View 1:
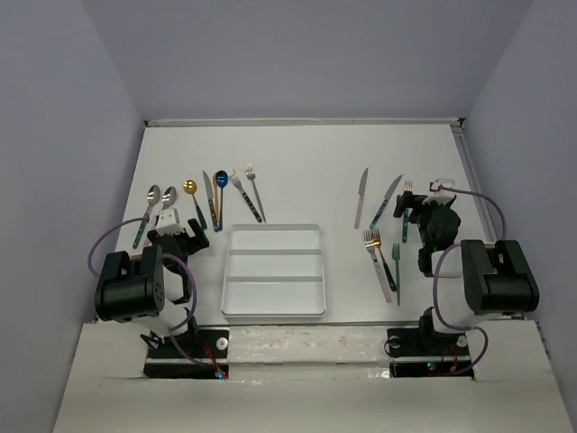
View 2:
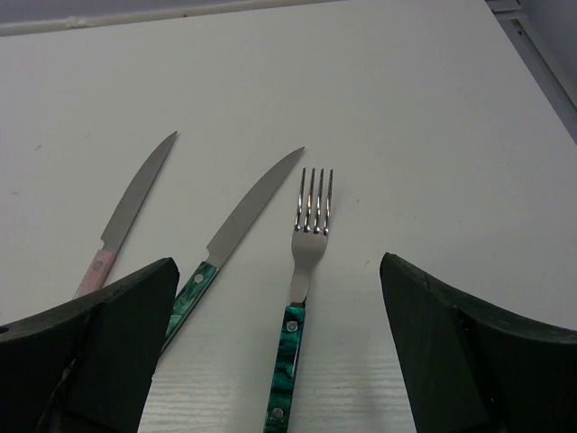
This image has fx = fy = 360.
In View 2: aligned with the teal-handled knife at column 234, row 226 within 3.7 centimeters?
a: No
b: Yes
a: No
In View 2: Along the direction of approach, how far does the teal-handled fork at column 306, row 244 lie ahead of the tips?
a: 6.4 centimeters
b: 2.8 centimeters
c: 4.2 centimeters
a: 6.4 centimeters
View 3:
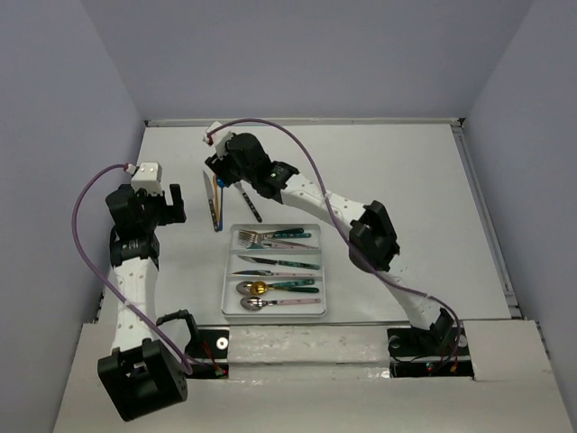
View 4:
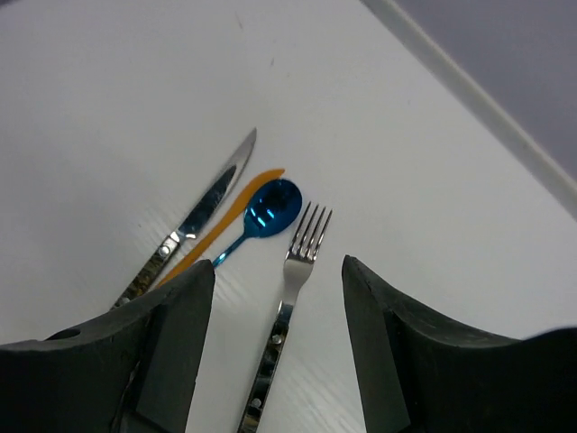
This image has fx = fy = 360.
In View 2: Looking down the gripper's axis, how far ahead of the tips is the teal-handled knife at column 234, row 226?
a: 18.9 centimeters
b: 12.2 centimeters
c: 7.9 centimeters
c: 7.9 centimeters
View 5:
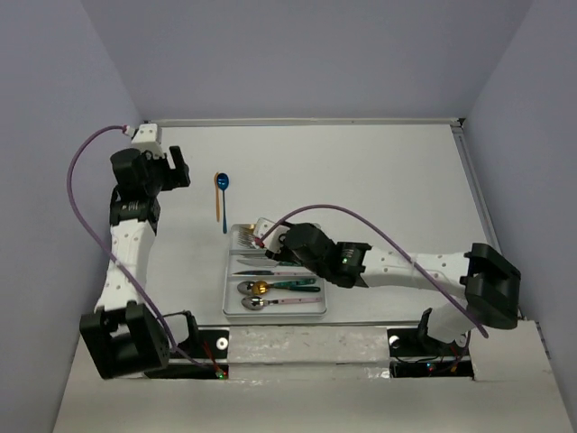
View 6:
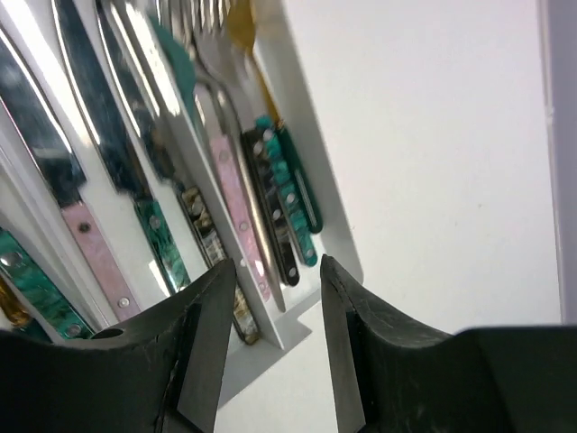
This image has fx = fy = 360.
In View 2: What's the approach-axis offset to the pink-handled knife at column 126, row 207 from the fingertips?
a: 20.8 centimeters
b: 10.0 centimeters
b: 10.0 centimeters
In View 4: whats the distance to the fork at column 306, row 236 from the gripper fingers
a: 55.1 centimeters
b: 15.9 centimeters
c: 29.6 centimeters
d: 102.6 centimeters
b: 15.9 centimeters
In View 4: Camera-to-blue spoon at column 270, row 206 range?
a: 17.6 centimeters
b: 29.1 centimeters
b: 29.1 centimeters
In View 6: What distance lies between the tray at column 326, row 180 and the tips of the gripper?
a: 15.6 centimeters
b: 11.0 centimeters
b: 11.0 centimeters
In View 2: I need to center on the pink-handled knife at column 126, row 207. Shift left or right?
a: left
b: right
a: left
